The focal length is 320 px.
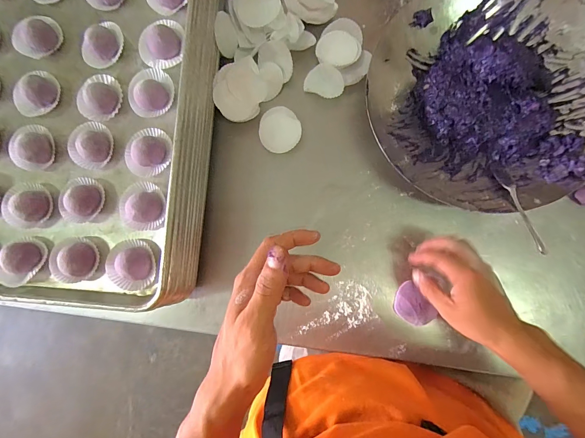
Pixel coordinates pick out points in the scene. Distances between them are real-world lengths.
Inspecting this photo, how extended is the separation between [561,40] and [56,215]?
2.306 feet

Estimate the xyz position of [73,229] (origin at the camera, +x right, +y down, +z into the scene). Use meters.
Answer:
(-0.275, 0.013, 0.397)

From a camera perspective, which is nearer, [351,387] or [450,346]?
[351,387]

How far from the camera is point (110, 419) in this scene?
134.2 centimetres

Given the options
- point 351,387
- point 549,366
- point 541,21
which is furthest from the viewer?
point 541,21

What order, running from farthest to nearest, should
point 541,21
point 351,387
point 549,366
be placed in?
point 541,21 → point 351,387 → point 549,366

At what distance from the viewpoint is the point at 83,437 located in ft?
4.363

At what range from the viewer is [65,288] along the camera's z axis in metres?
0.395

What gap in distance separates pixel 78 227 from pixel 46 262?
0.056 meters

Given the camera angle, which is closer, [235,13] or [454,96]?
[454,96]

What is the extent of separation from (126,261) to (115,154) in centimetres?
14.3

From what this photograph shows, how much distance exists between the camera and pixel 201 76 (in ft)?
1.397

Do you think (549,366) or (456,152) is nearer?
(549,366)

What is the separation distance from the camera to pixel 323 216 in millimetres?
464

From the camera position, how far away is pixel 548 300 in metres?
0.445

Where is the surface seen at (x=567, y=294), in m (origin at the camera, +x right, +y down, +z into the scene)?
(0.385, 0.105, 0.441)

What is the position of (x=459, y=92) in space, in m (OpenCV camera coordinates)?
(0.220, -0.166, 0.414)

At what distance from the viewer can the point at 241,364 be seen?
0.226 m

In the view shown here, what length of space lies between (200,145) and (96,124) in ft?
0.419

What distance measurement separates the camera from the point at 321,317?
46.0 cm

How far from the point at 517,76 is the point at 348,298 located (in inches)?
14.22

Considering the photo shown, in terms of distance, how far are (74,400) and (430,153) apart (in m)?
1.705

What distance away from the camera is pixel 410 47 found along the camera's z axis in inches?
17.51
